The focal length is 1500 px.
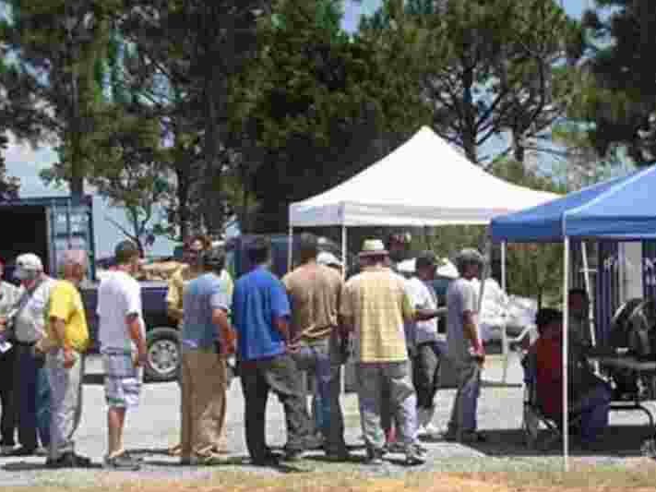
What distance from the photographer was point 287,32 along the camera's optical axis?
33642 millimetres

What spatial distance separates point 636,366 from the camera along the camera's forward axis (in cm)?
1111

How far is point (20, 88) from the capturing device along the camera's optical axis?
34.6 m

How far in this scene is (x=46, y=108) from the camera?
1390 inches

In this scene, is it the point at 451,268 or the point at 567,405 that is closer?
the point at 567,405

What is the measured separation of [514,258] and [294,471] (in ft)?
55.6

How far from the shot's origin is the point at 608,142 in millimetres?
26774

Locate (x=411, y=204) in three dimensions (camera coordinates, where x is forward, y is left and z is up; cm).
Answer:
(1635, -91, 45)

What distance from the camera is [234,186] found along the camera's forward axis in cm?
3653

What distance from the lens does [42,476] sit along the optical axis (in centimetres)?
1041

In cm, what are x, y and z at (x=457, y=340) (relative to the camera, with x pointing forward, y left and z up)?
(1176, -102, -74)

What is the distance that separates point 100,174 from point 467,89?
9767mm

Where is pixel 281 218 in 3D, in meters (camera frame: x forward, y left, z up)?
(34.67, 1.07, 0.64)

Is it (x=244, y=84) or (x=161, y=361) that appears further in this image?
(x=244, y=84)

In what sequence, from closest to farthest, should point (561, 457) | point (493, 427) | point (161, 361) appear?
point (561, 457) < point (493, 427) < point (161, 361)

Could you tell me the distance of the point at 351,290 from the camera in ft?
34.9

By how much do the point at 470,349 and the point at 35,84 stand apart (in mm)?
24674

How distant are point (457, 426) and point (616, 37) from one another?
14391 mm

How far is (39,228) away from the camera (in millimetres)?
23444

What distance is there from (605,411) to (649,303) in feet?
4.79

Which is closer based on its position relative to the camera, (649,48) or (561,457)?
(561,457)

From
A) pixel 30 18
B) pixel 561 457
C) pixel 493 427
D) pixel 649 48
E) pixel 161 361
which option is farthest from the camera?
pixel 30 18

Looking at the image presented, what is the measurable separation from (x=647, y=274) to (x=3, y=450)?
369 inches
